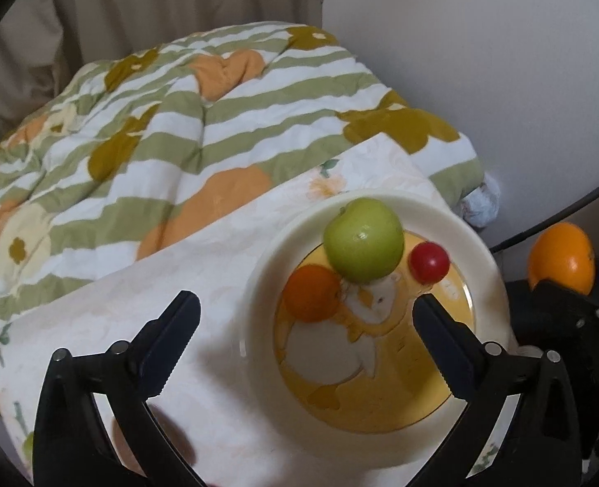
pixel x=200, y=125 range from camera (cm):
47.9
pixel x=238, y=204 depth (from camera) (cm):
36.0
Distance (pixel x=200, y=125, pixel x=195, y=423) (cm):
53.2
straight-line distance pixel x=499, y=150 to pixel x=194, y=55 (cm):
90.7
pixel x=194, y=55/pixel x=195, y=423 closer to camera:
pixel x=195, y=423
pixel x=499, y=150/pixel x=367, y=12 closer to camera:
pixel x=499, y=150
